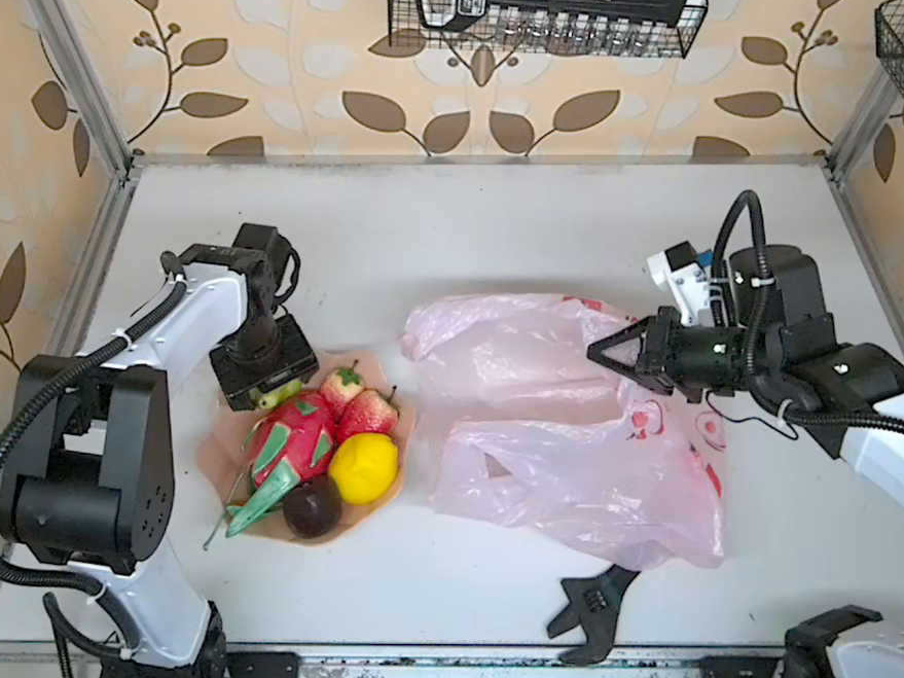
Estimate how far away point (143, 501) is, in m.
0.481
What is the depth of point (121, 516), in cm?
47.5
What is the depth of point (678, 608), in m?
0.806
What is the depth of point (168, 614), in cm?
60.4
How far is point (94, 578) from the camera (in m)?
0.521
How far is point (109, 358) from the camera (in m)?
0.519
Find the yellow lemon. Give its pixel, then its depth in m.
(363, 468), 0.826 m
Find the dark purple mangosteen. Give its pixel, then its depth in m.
(312, 507), 0.784 m
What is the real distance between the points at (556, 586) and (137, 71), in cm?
90.5
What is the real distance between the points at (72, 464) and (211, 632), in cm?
27.2
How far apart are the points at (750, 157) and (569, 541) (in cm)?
75.2
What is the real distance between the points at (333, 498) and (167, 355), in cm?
36.3
